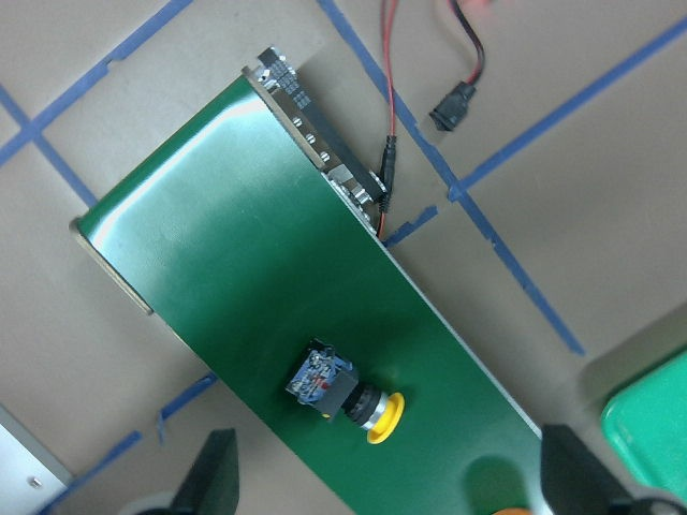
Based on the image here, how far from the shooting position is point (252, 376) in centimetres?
35.2

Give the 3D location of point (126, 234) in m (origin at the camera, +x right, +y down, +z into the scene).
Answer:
(-0.146, -0.017, 0.330)

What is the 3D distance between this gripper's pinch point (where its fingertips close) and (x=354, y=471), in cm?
23.1

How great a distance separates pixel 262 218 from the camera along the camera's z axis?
32.9cm

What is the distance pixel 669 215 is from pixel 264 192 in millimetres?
329

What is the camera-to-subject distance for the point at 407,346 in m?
0.349

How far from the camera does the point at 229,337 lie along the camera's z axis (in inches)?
13.61

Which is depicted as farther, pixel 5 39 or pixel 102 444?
pixel 102 444

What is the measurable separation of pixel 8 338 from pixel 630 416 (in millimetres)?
549

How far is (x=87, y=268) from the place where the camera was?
41.2 centimetres

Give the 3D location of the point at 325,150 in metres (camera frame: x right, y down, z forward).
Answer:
(-0.014, -0.074, 0.336)

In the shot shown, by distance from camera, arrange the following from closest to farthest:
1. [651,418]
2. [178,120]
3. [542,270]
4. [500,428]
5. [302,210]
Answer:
[302,210], [500,428], [178,120], [542,270], [651,418]

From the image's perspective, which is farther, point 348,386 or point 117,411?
point 117,411

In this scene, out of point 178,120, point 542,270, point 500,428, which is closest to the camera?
point 500,428

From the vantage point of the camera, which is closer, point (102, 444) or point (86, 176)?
point (86, 176)

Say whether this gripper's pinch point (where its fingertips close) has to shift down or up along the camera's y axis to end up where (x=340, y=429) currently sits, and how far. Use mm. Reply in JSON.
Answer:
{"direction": "down", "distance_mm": 66}

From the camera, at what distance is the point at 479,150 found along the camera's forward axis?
1.297 ft

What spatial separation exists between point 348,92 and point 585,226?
0.222m

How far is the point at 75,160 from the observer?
0.394 m

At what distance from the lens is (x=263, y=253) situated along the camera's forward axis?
334mm

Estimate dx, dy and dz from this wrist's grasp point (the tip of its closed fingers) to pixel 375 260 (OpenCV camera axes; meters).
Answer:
(0.007, -0.057, 0.176)

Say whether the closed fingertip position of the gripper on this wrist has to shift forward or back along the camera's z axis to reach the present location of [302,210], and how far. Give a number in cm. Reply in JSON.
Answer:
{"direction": "forward", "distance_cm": 16.9}

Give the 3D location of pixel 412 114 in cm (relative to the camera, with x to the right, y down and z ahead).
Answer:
(5.2, -11.3, 38.9)

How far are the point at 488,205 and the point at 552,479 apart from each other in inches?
11.56

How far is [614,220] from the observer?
409 mm

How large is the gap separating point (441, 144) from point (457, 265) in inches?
3.94

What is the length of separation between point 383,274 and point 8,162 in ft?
1.023
